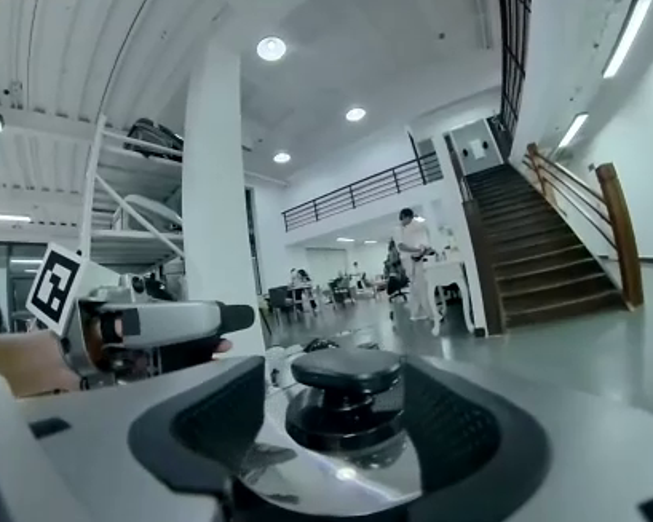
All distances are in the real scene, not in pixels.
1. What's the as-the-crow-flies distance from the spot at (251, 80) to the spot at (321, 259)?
16.6 ft.
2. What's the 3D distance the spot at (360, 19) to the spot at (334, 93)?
6.6 ft.
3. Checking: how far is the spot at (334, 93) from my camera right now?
17.3 ft.
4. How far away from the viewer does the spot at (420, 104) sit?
17.8 ft.
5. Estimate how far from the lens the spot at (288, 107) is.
18.0 ft.
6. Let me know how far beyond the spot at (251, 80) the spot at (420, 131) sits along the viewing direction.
5.2 ft.
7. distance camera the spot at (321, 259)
23.3 ft.
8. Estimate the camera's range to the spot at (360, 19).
11.1 ft.
